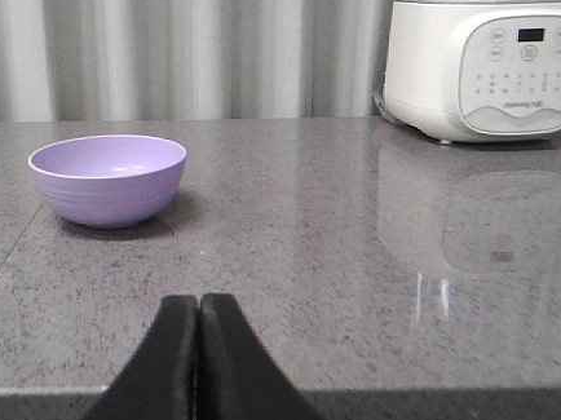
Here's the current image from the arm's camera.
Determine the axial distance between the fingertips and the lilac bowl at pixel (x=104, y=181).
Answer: 35.6 cm
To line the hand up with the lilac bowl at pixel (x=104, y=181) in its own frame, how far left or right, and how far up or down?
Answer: left: 6.8 cm, down: 10.6 cm
